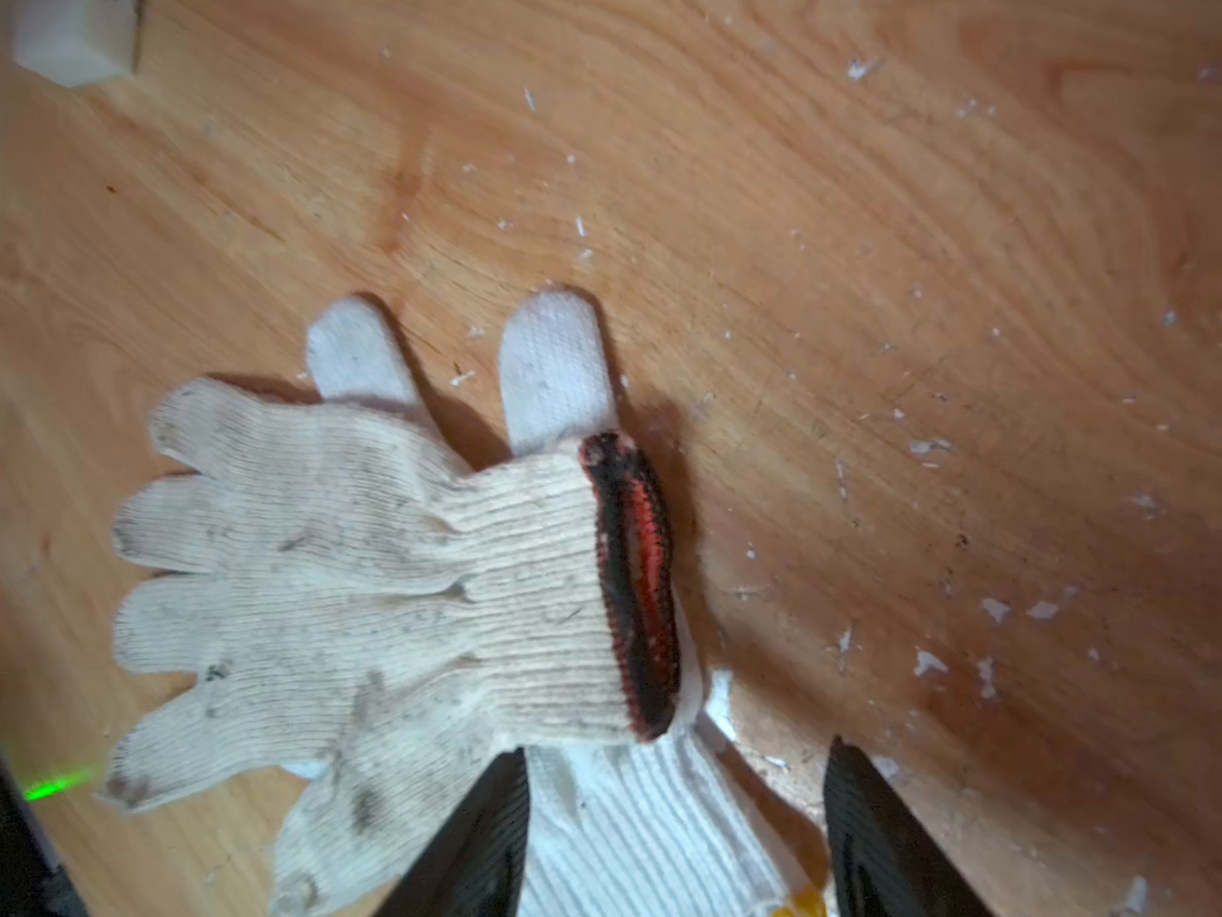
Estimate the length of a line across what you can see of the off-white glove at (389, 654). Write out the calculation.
Real size ≈ 12.6 cm
Edges: (358, 897), (420, 427)
Apparent size = √((420 − 358)² + (897 − 427)²) = 474 px
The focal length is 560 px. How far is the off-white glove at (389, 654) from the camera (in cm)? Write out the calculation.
Distance from the camera = focal length × real size / apparent size = 560 × 12.6 / 474 = 14.9 cm
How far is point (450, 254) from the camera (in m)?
0.164
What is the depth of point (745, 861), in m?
0.116
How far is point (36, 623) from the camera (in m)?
0.239
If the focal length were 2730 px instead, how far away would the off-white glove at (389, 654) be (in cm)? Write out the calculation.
Distance from the camera = focal length × real size / apparent size = 2730 × 12.6 / 474 = 72.6 cm
